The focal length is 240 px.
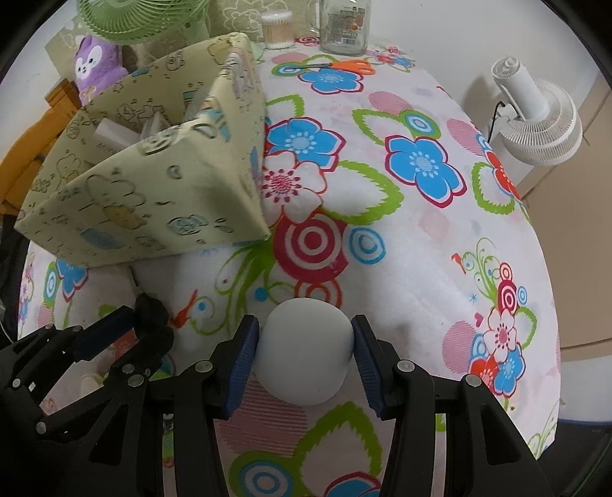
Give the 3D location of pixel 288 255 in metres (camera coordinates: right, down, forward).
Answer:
(-0.010, -0.004, 0.155)

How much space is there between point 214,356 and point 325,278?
0.284ft

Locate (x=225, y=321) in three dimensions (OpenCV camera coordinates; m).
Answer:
(-0.051, 0.038, 0.142)

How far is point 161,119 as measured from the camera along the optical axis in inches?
6.32

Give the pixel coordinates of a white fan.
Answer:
[536,118]

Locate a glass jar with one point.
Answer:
[344, 27]

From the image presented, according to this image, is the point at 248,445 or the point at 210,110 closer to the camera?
the point at 210,110

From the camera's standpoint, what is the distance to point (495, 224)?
0.515 feet

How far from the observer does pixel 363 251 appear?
0.503 feet

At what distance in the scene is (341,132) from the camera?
0.635 feet

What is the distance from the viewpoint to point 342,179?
174 millimetres

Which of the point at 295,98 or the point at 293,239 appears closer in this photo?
the point at 293,239

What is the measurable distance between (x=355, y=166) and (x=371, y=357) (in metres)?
0.150

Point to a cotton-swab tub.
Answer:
(277, 30)

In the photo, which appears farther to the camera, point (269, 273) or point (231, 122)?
point (269, 273)

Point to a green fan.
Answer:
(141,19)

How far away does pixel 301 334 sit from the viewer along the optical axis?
10.6 centimetres

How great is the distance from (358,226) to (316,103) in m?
0.156

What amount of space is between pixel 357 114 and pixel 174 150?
202 millimetres

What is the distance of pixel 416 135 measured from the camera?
7.56 inches

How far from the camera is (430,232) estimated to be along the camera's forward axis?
0.156m

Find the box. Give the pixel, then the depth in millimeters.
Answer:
(152, 199), 87 millimeters
